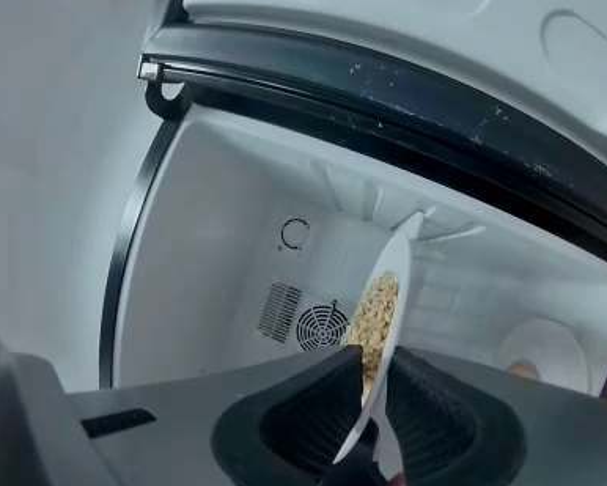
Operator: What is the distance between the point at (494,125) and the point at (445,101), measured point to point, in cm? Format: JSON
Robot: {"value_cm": 2.5}
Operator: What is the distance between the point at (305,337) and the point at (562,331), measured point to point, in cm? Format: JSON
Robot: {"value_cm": 33.3}
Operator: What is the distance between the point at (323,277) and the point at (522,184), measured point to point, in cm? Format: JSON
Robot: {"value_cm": 29.1}
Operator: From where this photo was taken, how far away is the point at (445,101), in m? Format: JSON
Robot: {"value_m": 0.079}
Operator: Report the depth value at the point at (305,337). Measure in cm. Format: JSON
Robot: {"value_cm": 35.1}
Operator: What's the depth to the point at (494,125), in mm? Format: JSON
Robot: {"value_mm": 74}
